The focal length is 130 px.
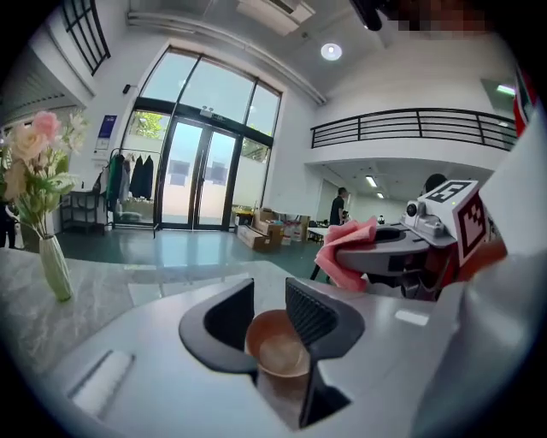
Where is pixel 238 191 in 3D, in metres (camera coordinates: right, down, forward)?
(-0.761, -0.597, 3.133)

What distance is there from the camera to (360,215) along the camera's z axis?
5814 millimetres

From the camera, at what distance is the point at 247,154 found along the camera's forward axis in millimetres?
3079

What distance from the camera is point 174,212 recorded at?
2391mm

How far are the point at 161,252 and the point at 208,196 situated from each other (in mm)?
1599

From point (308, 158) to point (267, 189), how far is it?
1.731 metres

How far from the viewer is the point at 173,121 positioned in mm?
1928

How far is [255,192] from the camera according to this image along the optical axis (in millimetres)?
3393

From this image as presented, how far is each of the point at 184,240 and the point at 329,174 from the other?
514.6 cm

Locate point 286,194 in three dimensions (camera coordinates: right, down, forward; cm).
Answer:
(49.8, -59.6, 368.6)

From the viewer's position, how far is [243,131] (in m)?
2.816

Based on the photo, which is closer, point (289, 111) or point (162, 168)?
point (162, 168)

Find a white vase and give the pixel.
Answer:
(56, 266)

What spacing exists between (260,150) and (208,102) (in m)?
1.752

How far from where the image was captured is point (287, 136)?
329.4 cm

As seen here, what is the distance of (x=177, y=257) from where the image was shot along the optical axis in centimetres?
153.6

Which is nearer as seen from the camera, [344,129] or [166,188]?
[166,188]

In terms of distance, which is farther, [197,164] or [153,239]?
[197,164]
